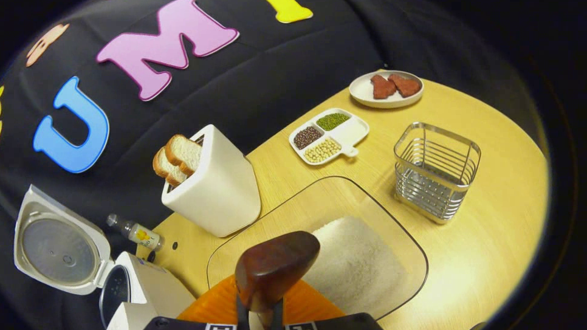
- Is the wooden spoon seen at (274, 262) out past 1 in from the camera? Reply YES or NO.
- YES
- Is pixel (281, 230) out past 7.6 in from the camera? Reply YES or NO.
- YES
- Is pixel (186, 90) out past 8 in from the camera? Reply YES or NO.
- YES
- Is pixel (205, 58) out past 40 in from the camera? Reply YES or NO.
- NO
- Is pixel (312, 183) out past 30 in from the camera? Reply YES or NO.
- NO
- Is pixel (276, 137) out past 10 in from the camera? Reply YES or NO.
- YES
